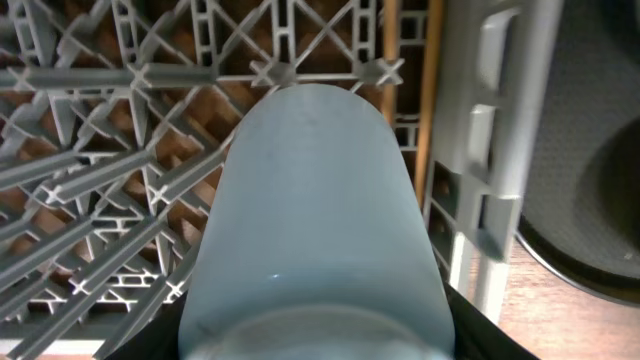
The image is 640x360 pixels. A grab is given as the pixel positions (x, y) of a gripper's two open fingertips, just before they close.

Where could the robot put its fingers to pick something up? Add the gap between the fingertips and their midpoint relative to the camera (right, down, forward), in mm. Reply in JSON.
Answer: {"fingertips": [[75, 159], [113, 192]], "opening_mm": 26, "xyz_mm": [-128, -2, 182]}

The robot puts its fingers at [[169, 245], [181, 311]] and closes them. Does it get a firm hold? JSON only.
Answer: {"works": false, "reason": "misses"}

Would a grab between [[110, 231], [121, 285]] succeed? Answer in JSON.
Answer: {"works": true}

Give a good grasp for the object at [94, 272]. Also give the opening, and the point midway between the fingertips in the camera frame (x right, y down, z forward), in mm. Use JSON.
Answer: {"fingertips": [[92, 235], [138, 274]], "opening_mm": 37, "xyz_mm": [-130, 47, 204]}

